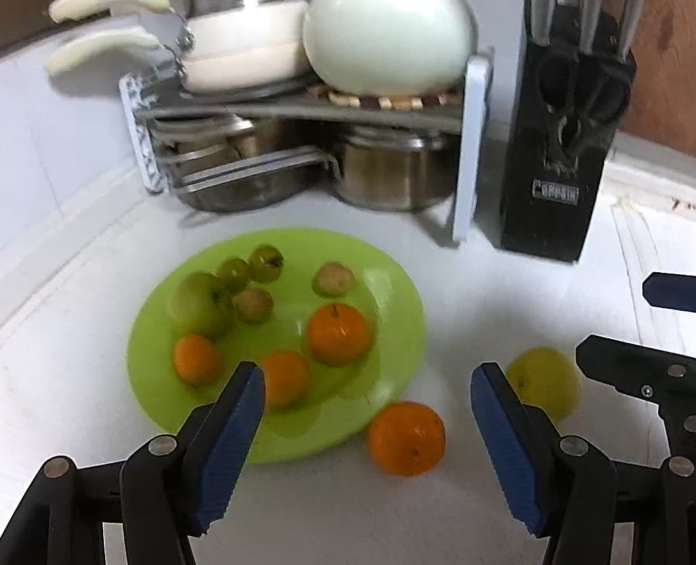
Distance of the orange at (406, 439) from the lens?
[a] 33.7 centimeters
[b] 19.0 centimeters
b
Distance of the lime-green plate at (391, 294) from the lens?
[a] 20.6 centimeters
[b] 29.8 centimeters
b
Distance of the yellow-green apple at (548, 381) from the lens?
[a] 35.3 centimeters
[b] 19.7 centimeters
b
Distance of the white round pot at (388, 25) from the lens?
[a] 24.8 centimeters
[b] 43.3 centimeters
a
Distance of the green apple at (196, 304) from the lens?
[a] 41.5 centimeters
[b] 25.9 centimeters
b
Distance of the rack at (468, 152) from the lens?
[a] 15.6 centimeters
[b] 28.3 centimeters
b
